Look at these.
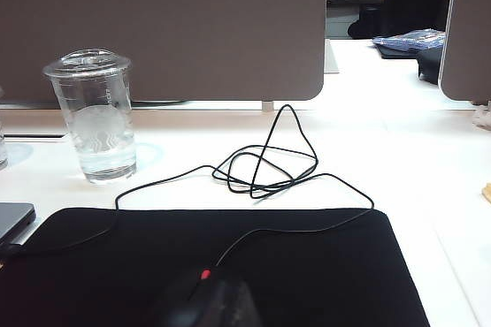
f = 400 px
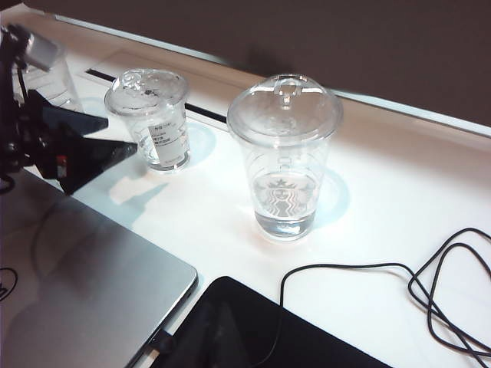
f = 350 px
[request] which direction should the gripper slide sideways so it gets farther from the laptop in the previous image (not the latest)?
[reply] right
